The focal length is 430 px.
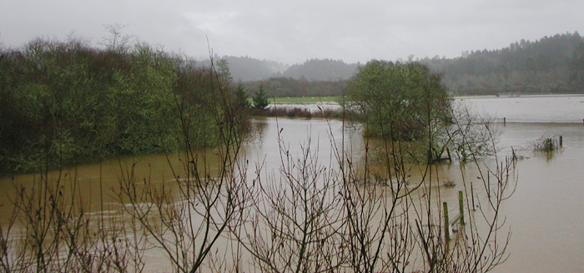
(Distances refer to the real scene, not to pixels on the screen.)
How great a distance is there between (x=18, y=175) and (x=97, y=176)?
3.77 meters

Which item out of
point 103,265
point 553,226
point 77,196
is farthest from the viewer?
point 77,196

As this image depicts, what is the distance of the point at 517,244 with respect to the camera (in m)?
12.8

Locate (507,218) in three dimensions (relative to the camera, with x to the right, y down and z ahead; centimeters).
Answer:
(779, 297, 1537)

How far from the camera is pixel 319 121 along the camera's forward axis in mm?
61844

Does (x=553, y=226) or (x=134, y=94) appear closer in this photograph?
(x=553, y=226)

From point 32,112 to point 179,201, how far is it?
11.3m

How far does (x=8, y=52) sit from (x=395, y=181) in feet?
87.5

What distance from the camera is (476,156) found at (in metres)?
26.0

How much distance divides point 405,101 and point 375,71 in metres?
4.70

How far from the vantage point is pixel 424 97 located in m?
31.0

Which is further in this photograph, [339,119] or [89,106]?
[339,119]

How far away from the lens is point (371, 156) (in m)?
26.9

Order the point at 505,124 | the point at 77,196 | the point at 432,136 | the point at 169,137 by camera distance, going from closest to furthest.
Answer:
the point at 77,196, the point at 432,136, the point at 169,137, the point at 505,124

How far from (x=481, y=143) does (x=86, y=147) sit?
80.3 feet

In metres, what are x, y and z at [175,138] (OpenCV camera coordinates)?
(-7.34, 0.13, 26.84)

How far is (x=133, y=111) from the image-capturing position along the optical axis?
28.0 meters

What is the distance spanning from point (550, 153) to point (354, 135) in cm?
1964

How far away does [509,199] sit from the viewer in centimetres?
1803

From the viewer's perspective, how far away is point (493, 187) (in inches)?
766

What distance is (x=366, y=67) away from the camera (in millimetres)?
40594

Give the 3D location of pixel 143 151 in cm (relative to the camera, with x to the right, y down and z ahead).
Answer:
(-1011, 105, 2888)
